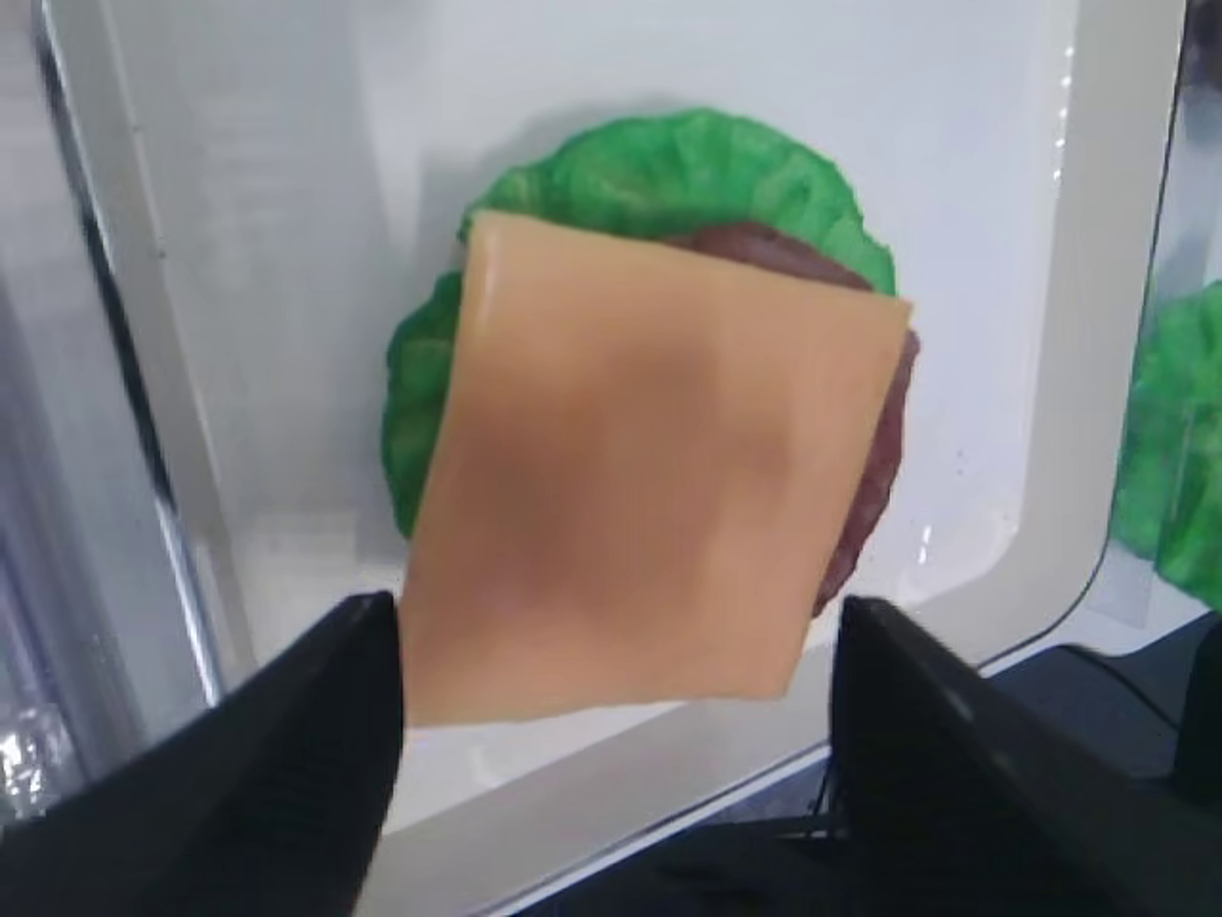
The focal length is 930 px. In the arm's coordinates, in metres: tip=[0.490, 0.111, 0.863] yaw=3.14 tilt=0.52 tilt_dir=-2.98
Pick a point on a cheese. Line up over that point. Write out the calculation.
Cheese: pixel (663, 409)
Spot straight below the gripper: (522, 548)
Error right in the image ≈ 0.024 m
Error up in the image ≈ 0.020 m
Image right, in the arm's axes = (cos(yaw), sin(yaw)) = (cos(3.14), sin(3.14)) = (-1.000, 0.002)
Image up, in the arm's axes = (-sin(yaw), cos(yaw)) = (-0.002, -1.000)
Move = error right · image right + error up · image up = 0.024 · (-1.000, 0.002) + 0.020 · (-0.002, -1.000) = (-0.024, -0.020) m
Target = tip + move = (0.490, 0.111) + (-0.024, -0.020) = (0.466, 0.091) m
Distance to move = √((-0.024)² + (-0.020)²) = 0.031 m
Lined up before the move (within 0.02 m)? 0.031 ≥ 0.02, so no
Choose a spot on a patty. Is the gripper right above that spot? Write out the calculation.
Patty: pixel (749, 243)
Spot straight below the gripper: (522, 548)
Error right in the image ≈ 0.046 m
Error up in the image ≈ 0.044 m
Image right, in the arm's axes = (cos(yaw), sin(yaw)) = (cos(3.14), sin(3.14)) = (-1.000, 0.002)
Image up, in the arm's axes = (-sin(yaw), cos(yaw)) = (-0.002, -1.000)
Move = error right · image right + error up · image up = 0.046 · (-1.000, 0.002) + 0.044 · (-0.002, -1.000) = (-0.046, -0.044) m
Target = tip + move = (0.490, 0.111) + (-0.046, -0.044) = (0.444, 0.067) m
Distance to move = √((-0.046)² + (-0.044)²) = 0.064 m
Lined up (within 0.02 m)? 0.064 ≥ 0.02, so no
